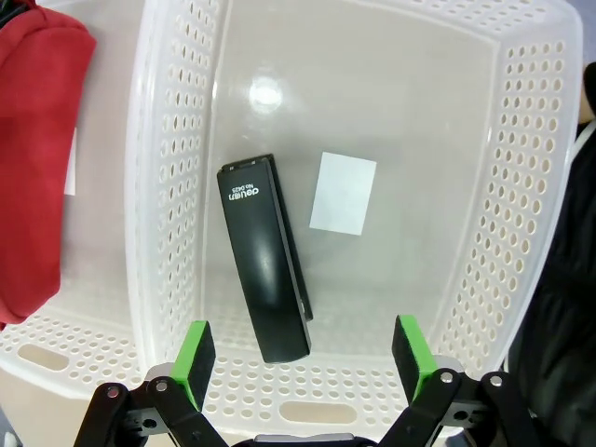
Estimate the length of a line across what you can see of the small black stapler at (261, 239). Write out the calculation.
Real size ~ 11.6 cm
Edge pixels: (242, 160), (292, 361)
Size in pixels = sqrt((292 - 242)**2 + (361 - 160)**2) = 207 px
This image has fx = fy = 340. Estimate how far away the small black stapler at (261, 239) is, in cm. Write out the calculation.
Depth = focal length * real size / size in pixels = 340 * 11.6 / 207 = 19.1 cm
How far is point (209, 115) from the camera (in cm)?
19.8
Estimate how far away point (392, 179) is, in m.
0.213
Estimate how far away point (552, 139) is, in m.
0.142
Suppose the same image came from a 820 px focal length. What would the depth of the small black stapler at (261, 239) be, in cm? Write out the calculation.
Depth = focal length * real size / size in pixels = 820 * 11.6 / 207 = 46.0 cm
